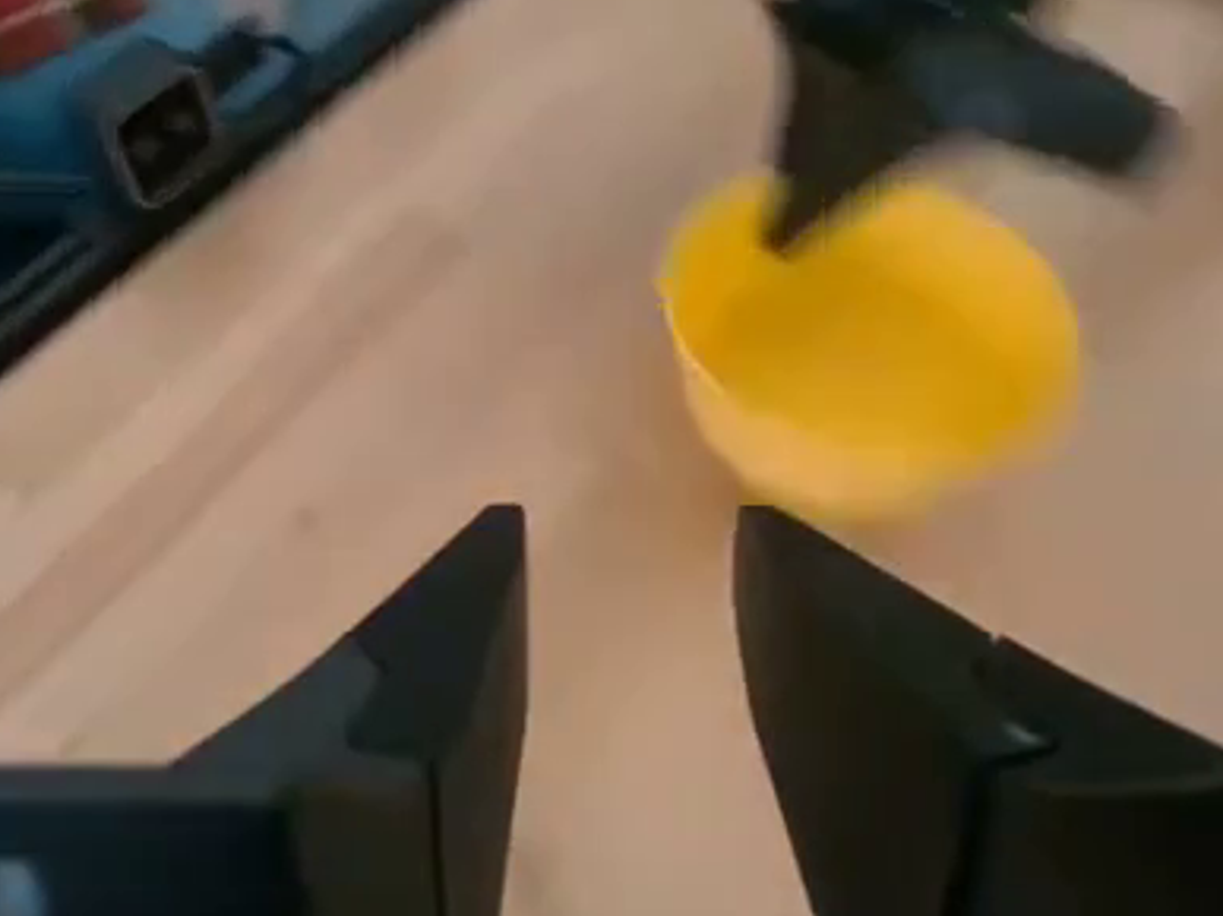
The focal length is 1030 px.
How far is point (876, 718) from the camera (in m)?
0.072
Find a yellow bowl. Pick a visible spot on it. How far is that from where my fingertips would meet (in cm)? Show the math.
Where the fingertips would meet: at (618, 570), depth ≈ 10.9 cm
Yellow bowl: at (876, 349), depth ≈ 37.7 cm
Ahead = object depth - fingertip depth = 37.7 - 10.9 = 26.8 cm
Right of the fingertips ≈ 12.1 cm
Down from the fingertips ≈ -3.5 cm
Total distance = sqrt(ahead^2 + right^2 + down^2) = sqrt(26.8^2 + 12.1^2 + (-3.5)^2) = 29.6 cm
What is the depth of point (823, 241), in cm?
38.1
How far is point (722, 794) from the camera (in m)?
0.319
